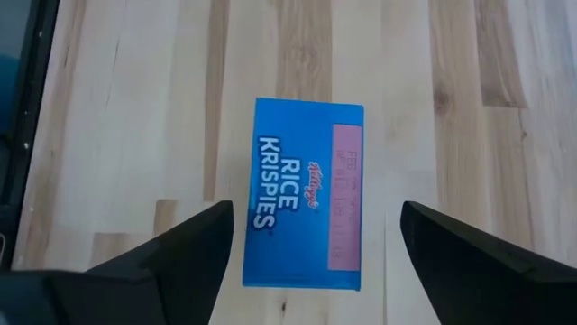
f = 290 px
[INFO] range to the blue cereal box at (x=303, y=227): 106 mm
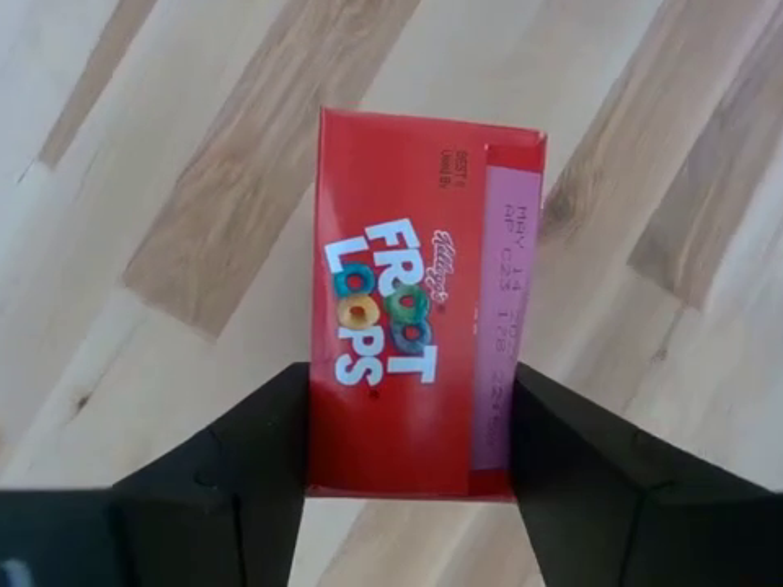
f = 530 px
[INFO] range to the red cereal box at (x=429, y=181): 90 mm
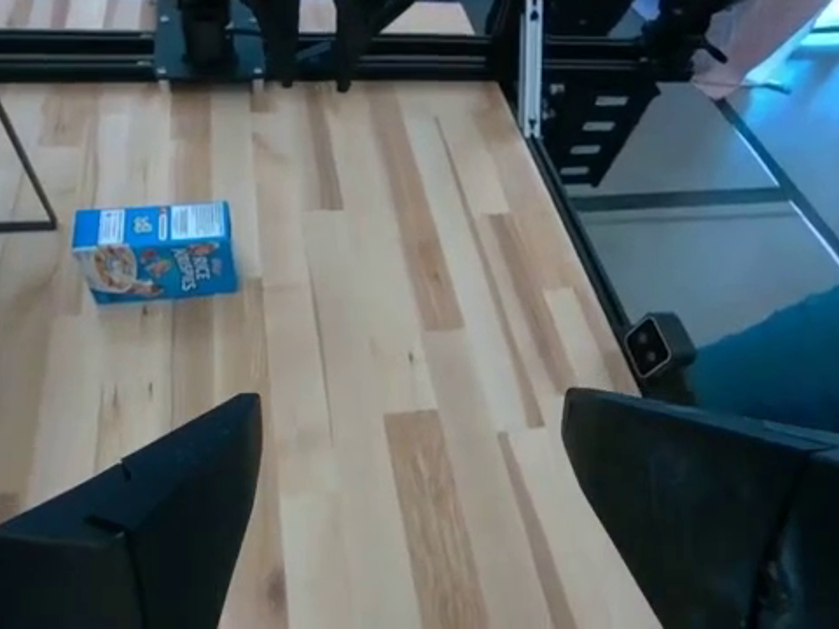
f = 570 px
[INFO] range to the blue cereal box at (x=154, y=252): 449 mm
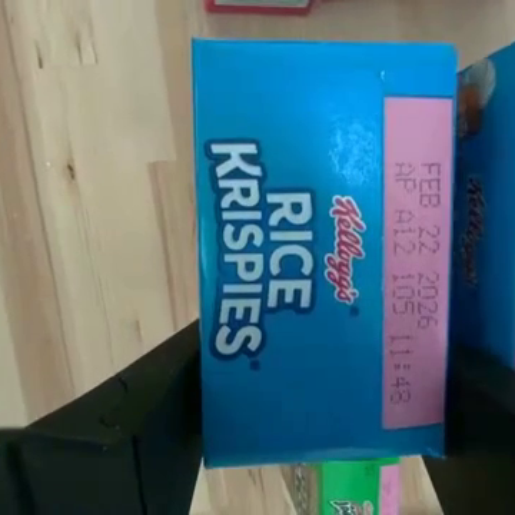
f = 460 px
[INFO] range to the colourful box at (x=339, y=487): 238 mm
